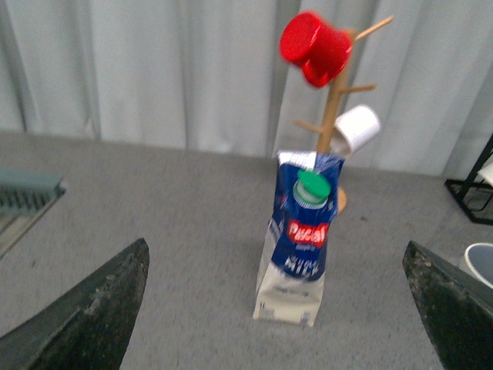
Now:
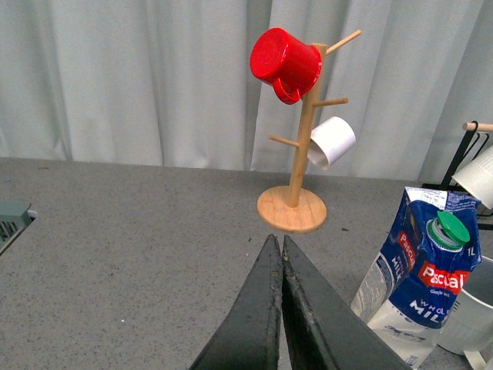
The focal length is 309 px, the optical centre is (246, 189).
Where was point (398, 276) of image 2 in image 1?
hidden
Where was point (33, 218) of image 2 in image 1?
[64, 192]
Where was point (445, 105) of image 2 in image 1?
[476, 99]
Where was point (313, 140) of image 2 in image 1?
[337, 128]
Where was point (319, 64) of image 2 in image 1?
[348, 49]
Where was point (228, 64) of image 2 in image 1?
[256, 49]
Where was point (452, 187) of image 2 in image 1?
[477, 184]
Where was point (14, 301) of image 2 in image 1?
[47, 264]
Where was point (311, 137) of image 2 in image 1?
[335, 125]
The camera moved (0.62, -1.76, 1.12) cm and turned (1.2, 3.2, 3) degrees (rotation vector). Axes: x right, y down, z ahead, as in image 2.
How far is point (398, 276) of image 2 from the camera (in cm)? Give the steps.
In image 1: hidden, so can't triangulate
Estimated depth ≈ 30.8 cm
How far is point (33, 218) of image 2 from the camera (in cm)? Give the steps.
In image 1: (64, 192)
Lens distortion: small
With the camera's turn undone = (64, 192) rotated by (-1.2, -3.2, -3) degrees = (40, 209)
Disparity in y = 209 - 218 = -9 px, too small to triangulate
Estimated depth ≈ 53.8 cm
